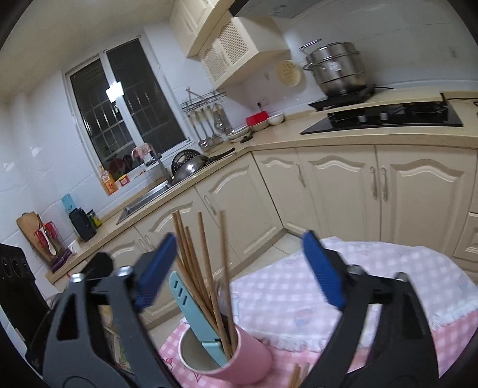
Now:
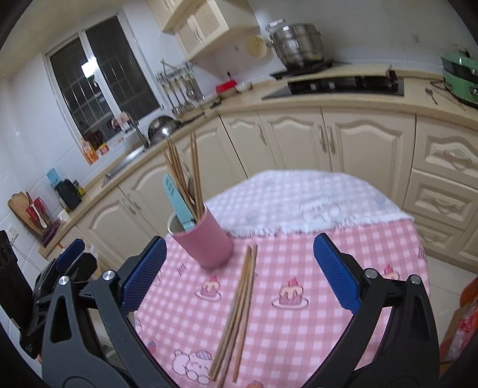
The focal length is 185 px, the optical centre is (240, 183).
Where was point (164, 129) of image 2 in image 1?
[189, 165]
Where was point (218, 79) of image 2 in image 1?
[248, 110]
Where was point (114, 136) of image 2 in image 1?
[136, 168]
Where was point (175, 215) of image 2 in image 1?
[189, 328]
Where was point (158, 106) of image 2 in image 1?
[184, 138]
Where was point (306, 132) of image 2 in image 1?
[354, 175]
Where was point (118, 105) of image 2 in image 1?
[140, 134]
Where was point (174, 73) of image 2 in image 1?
[201, 102]
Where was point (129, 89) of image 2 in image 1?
[153, 118]
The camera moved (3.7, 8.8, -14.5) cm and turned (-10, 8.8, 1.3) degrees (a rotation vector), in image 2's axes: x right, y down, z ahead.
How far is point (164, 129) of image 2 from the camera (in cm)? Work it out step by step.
Same point in image 1: (189, 165)
Lens distortion: too large to triangulate
Depth ≈ 122.7 cm
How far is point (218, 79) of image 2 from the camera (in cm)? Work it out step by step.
Same point in image 1: (248, 110)
Lens distortion: too large to triangulate
Depth ≈ 176.9 cm
